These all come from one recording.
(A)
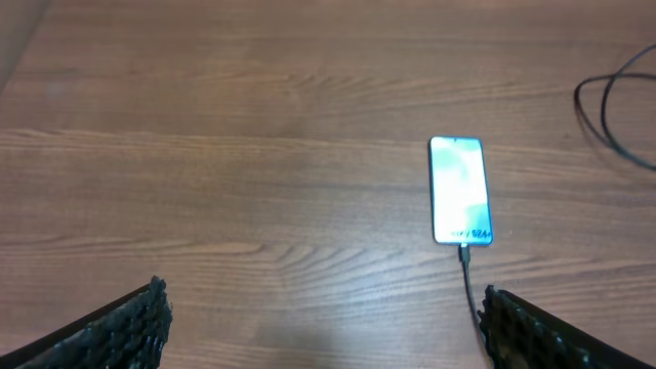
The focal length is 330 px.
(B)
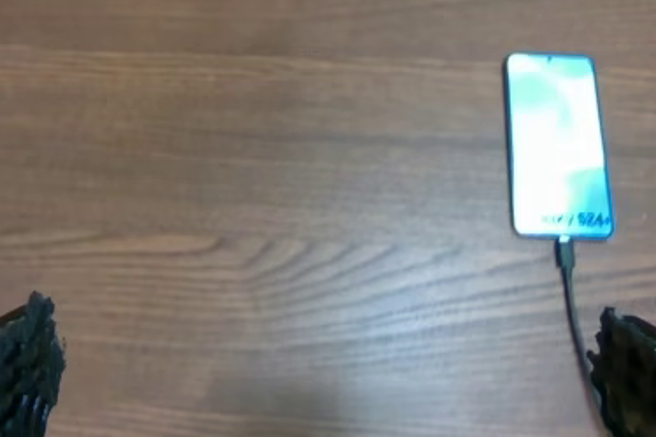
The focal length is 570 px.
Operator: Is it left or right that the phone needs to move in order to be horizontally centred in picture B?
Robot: left
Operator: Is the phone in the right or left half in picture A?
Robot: right
